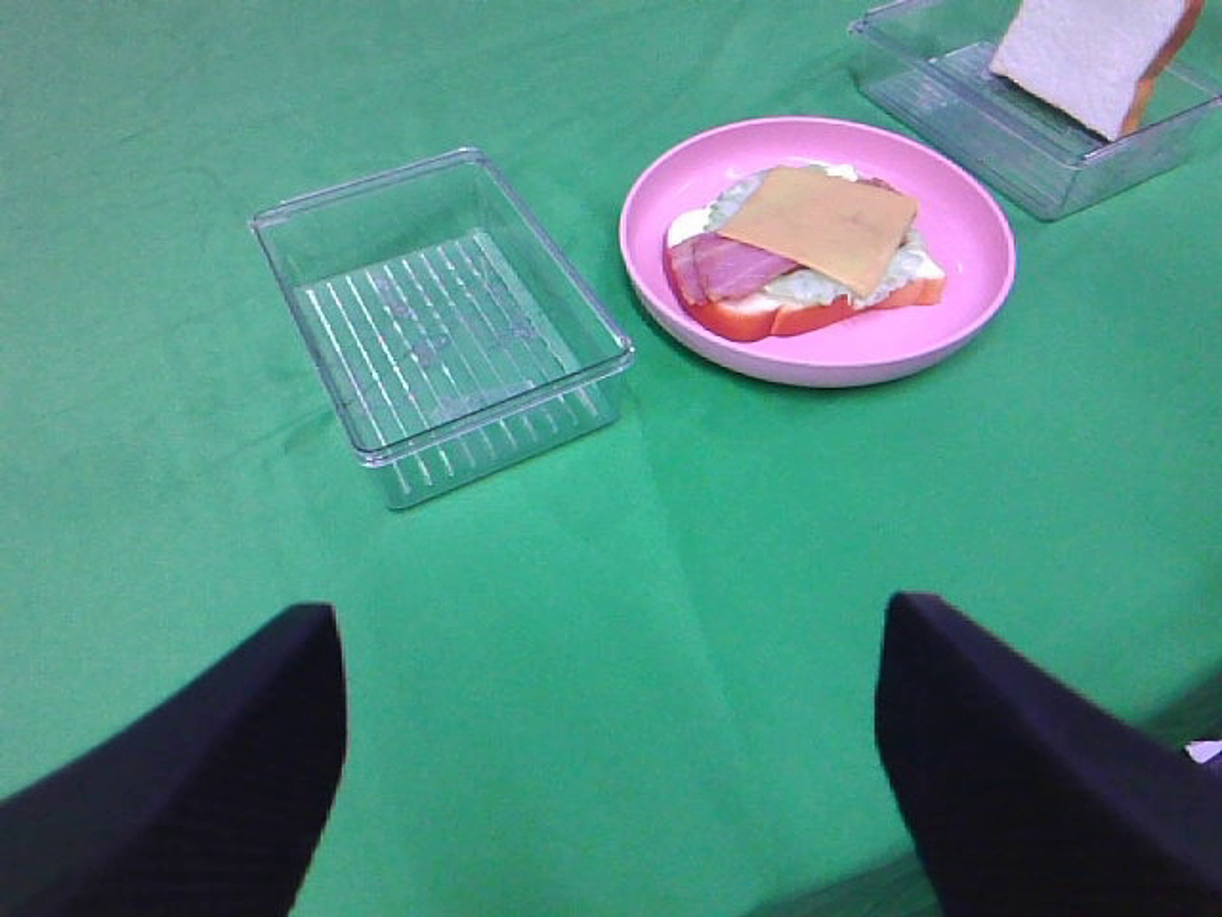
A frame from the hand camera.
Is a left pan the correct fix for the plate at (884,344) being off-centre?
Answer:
no
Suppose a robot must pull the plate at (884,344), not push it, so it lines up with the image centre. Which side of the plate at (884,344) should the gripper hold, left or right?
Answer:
left
